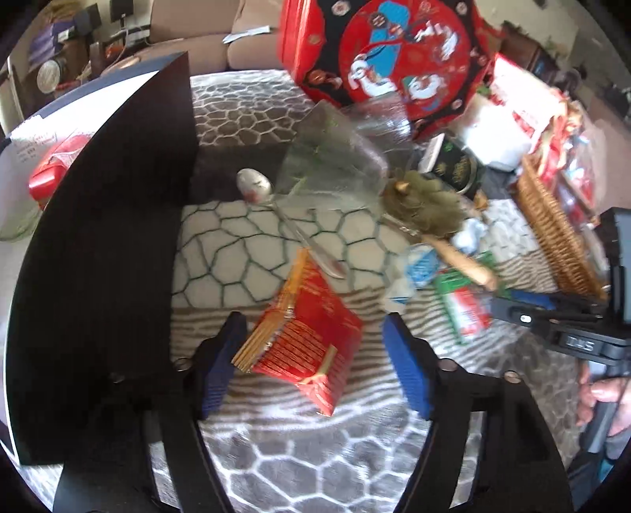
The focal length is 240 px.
1. Where in the image do you see a metal spoon, and how far from the camera (in meters)?
(256, 187), 0.199 m
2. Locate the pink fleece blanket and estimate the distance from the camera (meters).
I can't tell, because I don't see any pink fleece blanket.
3. depth check: the spot at (242, 56) vs the patterned blanket near (252, 240), which is farther
The more distant is the spot at (242, 56).
4. Depth comparison between the spot at (354, 279) and the spot at (490, 142): which is farther?
Farther: the spot at (490, 142)
5. Where in the image can you see a dark upright panel?
(118, 245)
6. Which is at less depth: the spot at (138, 343) or the spot at (372, 208)?
Should be the spot at (138, 343).
